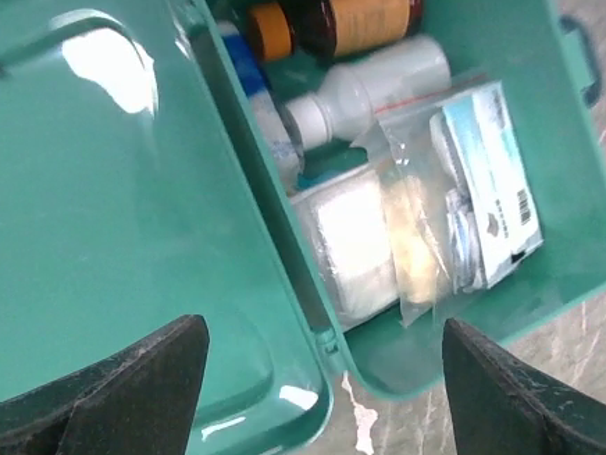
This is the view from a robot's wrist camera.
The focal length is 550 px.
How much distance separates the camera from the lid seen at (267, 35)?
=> Depth: 29.5 centimetres.
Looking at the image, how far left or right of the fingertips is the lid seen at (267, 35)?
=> Best guess: 4.6 centimetres left.
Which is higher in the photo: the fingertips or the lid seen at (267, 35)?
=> The lid seen at (267, 35) is higher in the photo.
